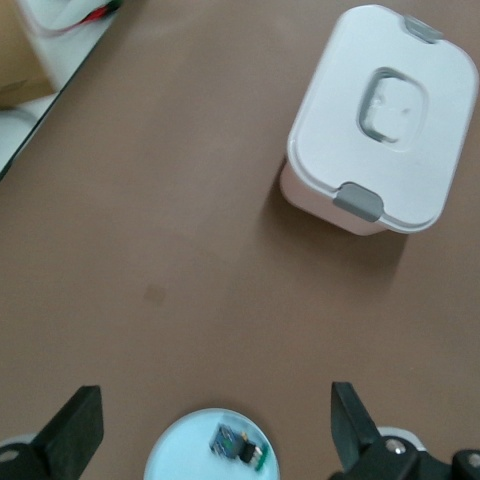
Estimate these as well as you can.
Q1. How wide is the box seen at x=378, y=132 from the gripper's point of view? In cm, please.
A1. about 23.6 cm

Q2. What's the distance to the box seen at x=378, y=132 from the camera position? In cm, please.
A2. about 53.5 cm

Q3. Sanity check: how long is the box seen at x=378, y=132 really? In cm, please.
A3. about 33.5 cm

